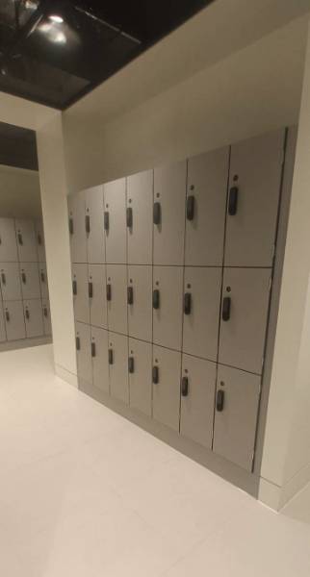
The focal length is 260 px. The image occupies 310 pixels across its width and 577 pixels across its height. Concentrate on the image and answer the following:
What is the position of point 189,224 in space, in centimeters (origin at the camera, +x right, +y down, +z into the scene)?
(23, -42, 170)

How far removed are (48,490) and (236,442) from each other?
1228 mm

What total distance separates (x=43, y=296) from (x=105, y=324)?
8.29ft

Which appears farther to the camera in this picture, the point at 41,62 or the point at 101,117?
the point at 101,117

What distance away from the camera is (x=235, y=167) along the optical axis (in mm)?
1448

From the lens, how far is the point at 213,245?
1602 millimetres

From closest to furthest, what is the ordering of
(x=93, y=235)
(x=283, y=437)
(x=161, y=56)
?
(x=283, y=437) → (x=161, y=56) → (x=93, y=235)

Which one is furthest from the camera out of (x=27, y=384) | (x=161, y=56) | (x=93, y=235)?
(x=27, y=384)

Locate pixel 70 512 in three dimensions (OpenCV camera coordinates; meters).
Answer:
(-0.49, 1.30, 1.49)

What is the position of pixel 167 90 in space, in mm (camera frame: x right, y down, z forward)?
(107, -1628, 2111)

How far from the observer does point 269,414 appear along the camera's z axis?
1449 mm

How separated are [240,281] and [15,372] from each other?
10.8ft

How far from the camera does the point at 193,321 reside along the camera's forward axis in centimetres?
176

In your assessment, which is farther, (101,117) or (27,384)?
(27,384)

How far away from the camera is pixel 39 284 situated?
14.6 ft

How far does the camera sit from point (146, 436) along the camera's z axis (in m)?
2.18

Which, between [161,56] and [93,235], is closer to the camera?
[161,56]

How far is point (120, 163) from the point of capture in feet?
8.66

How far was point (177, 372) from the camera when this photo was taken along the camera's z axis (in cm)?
190

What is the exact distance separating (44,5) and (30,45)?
0.30m

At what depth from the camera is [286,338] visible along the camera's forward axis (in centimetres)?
133

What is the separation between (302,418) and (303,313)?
0.66 meters

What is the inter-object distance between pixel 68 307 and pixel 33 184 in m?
2.88
